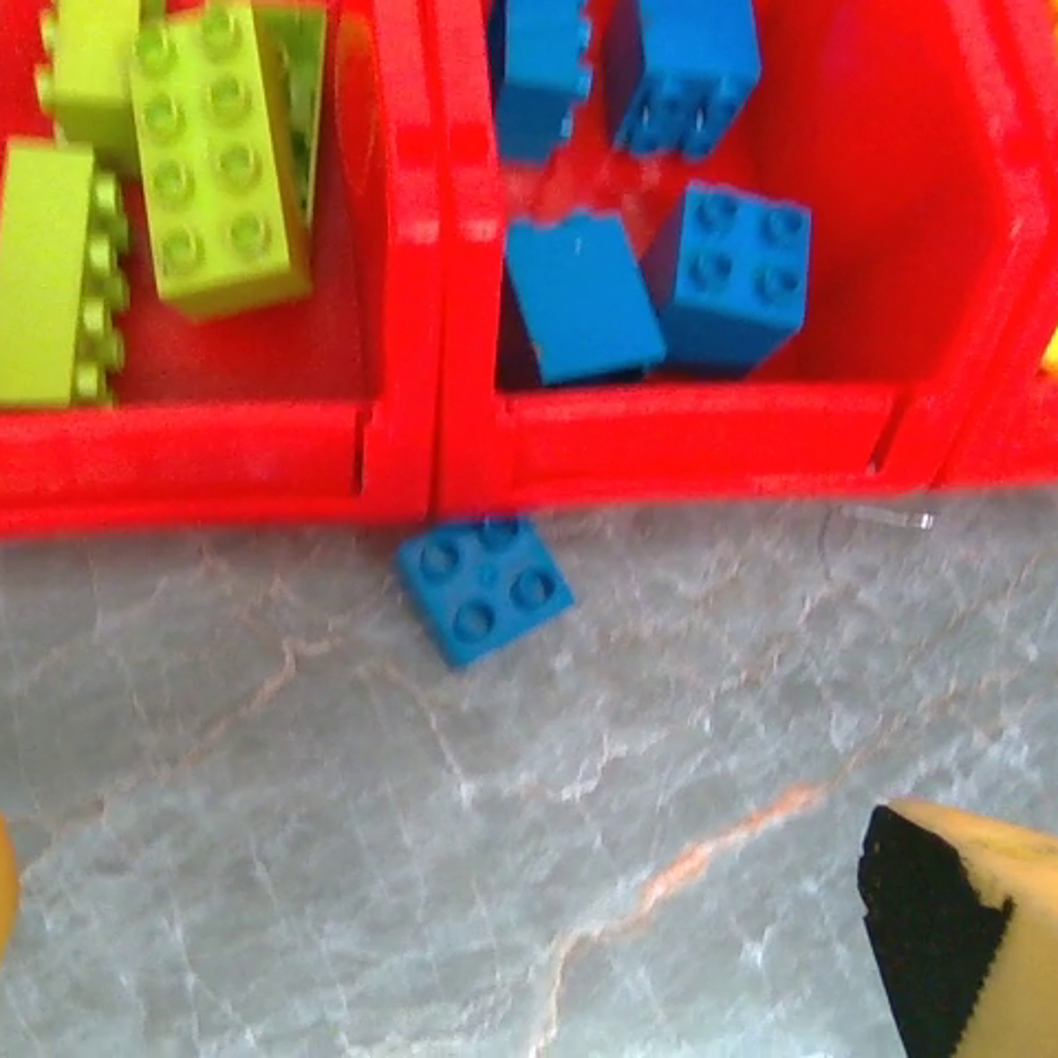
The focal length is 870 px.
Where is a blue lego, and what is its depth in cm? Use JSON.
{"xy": [486, 583], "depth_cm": 19.9}
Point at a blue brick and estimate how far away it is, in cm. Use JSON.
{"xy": [574, 274], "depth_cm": 20.5}
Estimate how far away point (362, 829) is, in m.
0.20
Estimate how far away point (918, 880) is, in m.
0.08
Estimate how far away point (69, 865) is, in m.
0.19
